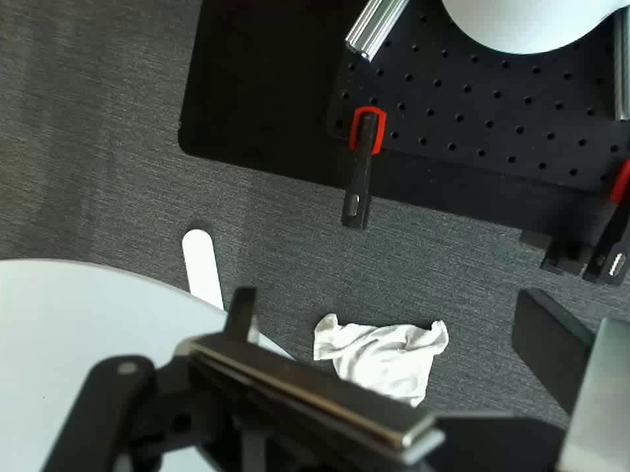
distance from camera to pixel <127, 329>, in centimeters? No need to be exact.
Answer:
55 centimetres.
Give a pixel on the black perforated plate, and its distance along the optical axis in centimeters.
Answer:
<466, 158>, 44 centimetres
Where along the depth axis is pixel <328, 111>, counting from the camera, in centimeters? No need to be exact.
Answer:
46 centimetres.
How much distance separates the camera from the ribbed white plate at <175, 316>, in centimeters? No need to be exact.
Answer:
Not in view.
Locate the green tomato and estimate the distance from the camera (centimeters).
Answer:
Can't see any green tomato.
